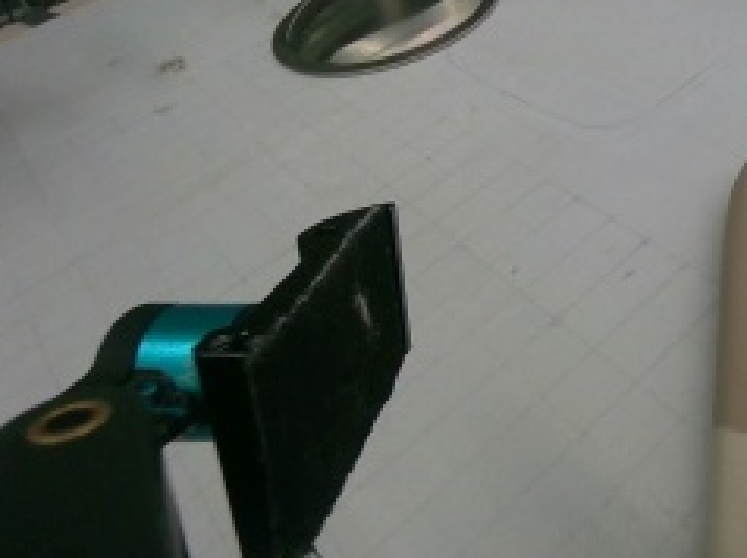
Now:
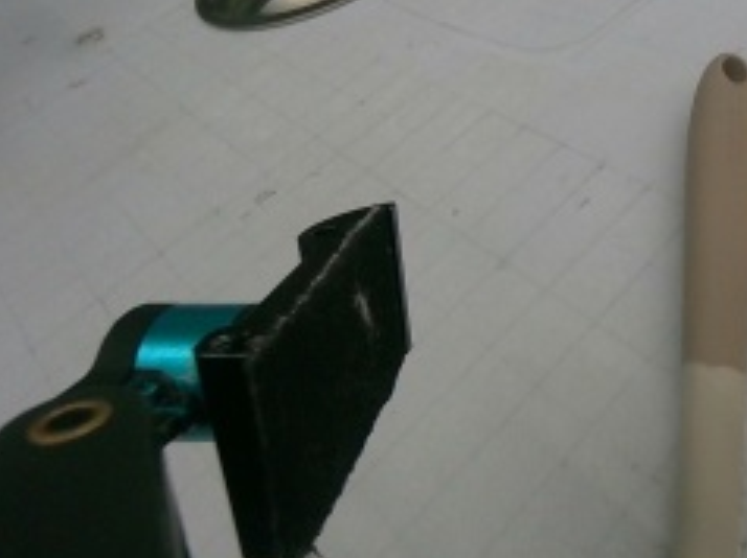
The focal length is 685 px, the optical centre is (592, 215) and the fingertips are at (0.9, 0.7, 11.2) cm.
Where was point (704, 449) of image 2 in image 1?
[728, 502]
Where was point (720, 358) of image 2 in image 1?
[745, 425]
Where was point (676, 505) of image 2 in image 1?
[702, 548]
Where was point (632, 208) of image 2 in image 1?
[672, 282]
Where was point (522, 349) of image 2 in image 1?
[572, 400]
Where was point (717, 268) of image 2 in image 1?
[746, 346]
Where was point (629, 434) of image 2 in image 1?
[663, 483]
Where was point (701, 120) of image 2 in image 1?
[738, 208]
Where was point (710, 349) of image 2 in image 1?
[738, 416]
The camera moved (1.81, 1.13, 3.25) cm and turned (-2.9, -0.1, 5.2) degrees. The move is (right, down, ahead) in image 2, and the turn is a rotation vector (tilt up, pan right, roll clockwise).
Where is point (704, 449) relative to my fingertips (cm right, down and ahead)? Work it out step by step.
In image 1: (728, 502)
Lens distortion: small
Corrected for the turn = (728, 502) rotated by (2.9, 0.1, -5.2) degrees = (750, 449)
Shift in x = 750 - 704 = 46 px
Pixels from centre = 750 - 592 = 158 px
Depth = (focal length * move right - pixels from centre * move ahead) / shift = (685 * 1.81 - 158 * 3.25) / 46 = (1239.85 - 513.5) / 46 = 726.35 / 46 = 15.8 cm
Right of the camera = (x - centre x) * depth / focal length = (704 - 592) * 15.8 / 685 = 2.6 cm
Down from the camera = (y - centre y) * depth / focal length = (449 - 215) * 15.8 / 685 = 5.4 cm
From the fingertips = (right, down, depth) - fingertips = (2.6, 5.4, 15.8) - (0.9, 0.7, 11.2) = (1.7, 4.7, 4.6) cm
Between the fingers? no
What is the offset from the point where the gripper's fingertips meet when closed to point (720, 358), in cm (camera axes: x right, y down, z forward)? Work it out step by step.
In image 1: (745, 425)
Lens distortion: small
Corrected for the turn = (745, 425) rotated by (2.9, 0.1, -5.2) degrees = (761, 373)
Shift in x = 761 - 720 = 41 px
Pixels from centre = 761 - 592 = 169 px
Depth = (focal length * move right - pixels from centre * move ahead) / shift = (685 * 1.81 - 169 * 3.25) / 41 = (1239.85 - 549.25) / 41 = 690.6 / 41 = 16.8 cm
Right of the camera = (x - centre x) * depth / focal length = (720 - 592) * 16.8 / 685 = 3.1 cm
Down from the camera = (y - centre y) * depth / focal length = (358 - 215) * 16.8 / 685 = 3.5 cm
From the fingertips = (right, down, depth) - fingertips = (3.1, 3.5, 16.8) - (0.9, 0.7, 11.2) = (2.2, 2.8, 5.6) cm
Between the fingers? no
